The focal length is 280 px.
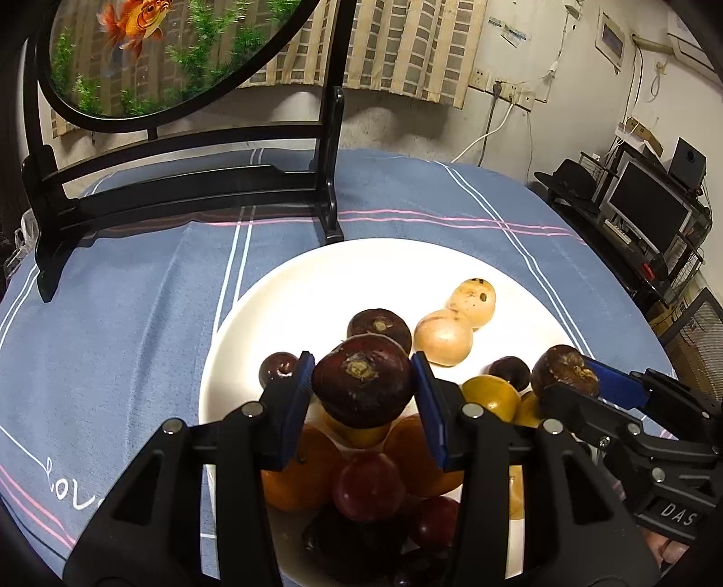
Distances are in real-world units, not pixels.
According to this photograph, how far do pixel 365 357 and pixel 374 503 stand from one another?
0.06 meters

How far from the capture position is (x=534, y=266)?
0.887 ft

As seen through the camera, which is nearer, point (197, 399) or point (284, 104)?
point (197, 399)

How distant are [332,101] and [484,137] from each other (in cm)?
91.6

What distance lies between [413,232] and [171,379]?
25.4 centimetres

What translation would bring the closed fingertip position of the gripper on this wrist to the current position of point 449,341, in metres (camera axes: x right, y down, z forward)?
(0.056, 0.000, 0.036)

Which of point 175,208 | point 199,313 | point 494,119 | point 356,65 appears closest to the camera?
point 199,313

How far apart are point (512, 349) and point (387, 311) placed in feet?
0.36

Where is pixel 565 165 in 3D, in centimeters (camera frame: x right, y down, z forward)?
(82.1, -48.6, 81.9)

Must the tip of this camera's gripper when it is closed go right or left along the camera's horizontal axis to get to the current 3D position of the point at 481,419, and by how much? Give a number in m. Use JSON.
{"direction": "right", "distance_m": 0.036}

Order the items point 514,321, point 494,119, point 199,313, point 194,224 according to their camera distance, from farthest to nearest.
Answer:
point 494,119
point 194,224
point 514,321
point 199,313

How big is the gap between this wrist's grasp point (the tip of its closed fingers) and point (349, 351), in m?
0.02

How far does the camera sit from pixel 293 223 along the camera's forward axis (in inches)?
11.06

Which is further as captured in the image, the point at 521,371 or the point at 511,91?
the point at 511,91

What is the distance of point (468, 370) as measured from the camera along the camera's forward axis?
0.587 ft

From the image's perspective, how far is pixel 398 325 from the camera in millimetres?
174

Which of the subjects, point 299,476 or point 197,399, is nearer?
point 299,476

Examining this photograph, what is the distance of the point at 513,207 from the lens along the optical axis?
363 millimetres

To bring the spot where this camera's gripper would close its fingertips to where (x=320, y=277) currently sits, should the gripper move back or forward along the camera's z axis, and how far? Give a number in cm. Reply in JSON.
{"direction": "forward", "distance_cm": 6.6}

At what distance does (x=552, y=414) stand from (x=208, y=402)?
0.532ft

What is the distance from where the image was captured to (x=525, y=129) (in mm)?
863

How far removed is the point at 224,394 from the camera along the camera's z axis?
124 mm

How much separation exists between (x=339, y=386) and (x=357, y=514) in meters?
0.05

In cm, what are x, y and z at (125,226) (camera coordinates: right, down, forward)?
(-28.0, -7.1, 23.6)

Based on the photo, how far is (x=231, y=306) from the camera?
19.4 centimetres

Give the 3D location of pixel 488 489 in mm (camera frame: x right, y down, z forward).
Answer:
(29, 47, 46)

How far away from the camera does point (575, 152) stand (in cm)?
93.8
